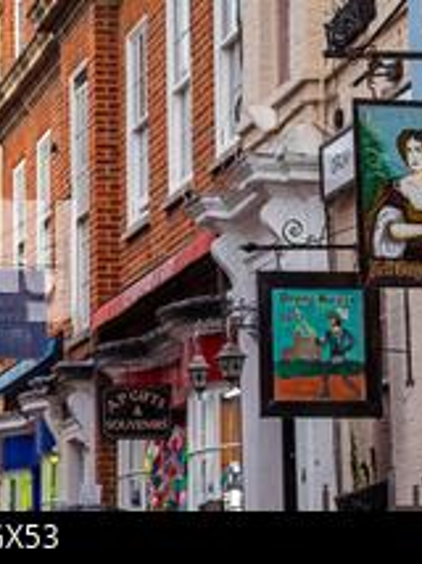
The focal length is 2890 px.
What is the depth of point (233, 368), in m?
16.688
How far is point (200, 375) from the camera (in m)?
18.672
